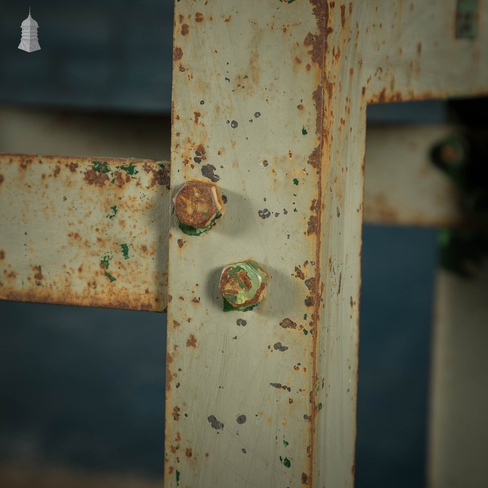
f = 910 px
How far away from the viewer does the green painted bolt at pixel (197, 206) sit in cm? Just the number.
34.2
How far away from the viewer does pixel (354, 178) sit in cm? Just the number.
38.9
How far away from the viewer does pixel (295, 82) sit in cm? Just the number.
33.5
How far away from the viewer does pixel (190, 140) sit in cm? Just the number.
34.9
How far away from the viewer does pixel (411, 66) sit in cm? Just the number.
41.9
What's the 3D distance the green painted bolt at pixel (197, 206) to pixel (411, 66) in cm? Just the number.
13.9
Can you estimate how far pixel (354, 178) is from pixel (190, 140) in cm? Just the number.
8.0
